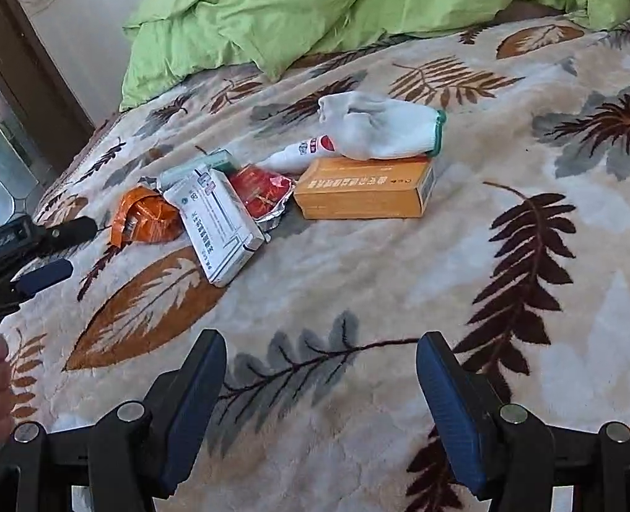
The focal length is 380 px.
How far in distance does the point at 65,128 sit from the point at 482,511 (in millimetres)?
1356

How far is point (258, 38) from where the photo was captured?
54.6cm

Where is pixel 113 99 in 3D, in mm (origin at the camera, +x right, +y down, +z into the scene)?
(-724, -547, 1135)

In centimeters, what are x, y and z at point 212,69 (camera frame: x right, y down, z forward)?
(-20.7, -36.8, 67.4)

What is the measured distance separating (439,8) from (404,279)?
1.628 feet

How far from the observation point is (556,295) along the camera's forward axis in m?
0.174

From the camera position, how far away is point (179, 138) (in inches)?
20.22

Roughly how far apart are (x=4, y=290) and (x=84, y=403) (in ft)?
0.366

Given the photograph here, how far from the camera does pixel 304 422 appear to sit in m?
0.184

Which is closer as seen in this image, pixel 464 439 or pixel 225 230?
pixel 464 439

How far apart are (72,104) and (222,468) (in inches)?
51.02

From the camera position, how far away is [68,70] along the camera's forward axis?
0.981 m

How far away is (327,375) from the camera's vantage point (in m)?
0.197

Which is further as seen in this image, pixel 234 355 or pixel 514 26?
pixel 514 26

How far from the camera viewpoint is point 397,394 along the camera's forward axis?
177mm

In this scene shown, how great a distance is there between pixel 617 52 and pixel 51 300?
2.398 ft

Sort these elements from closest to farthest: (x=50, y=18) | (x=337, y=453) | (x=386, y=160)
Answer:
(x=337, y=453)
(x=386, y=160)
(x=50, y=18)

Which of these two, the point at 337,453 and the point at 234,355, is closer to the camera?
the point at 337,453

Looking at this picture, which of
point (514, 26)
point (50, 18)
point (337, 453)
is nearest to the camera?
point (337, 453)

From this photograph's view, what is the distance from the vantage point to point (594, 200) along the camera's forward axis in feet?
0.667

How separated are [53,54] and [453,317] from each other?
1.384 m

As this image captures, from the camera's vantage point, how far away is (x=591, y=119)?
25.5 cm

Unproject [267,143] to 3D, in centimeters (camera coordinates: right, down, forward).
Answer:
(-5.3, -12.4, 40.7)
